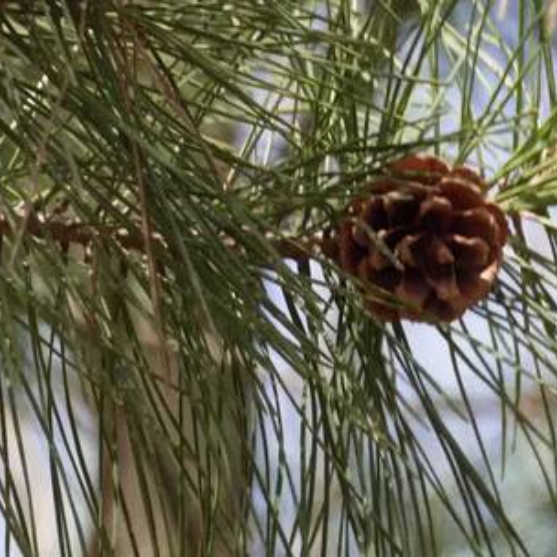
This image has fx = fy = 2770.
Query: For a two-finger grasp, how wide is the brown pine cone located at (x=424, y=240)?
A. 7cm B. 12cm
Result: A
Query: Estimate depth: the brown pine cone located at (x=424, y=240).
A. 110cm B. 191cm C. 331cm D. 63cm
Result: A
